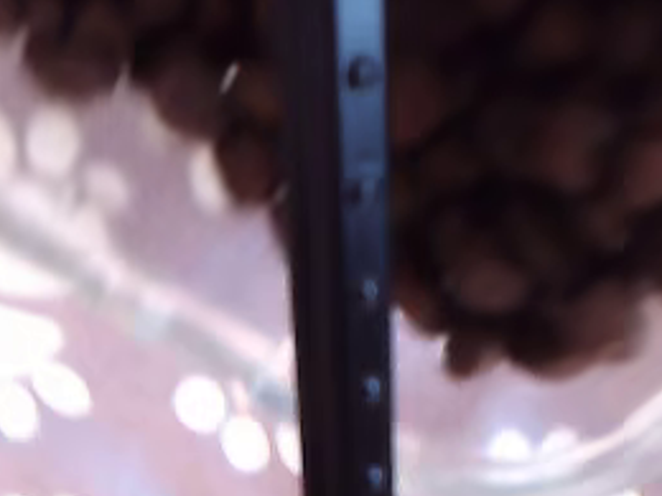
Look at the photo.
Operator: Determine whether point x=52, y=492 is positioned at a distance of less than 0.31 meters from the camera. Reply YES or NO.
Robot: YES
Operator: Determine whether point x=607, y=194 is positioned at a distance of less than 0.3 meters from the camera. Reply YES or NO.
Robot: YES
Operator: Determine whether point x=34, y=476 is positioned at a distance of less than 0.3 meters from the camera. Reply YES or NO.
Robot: YES
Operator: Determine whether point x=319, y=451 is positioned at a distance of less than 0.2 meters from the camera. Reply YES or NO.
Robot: YES
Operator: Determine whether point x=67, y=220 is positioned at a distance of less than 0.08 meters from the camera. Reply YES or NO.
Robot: NO
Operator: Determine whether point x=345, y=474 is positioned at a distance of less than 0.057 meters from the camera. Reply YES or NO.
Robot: NO
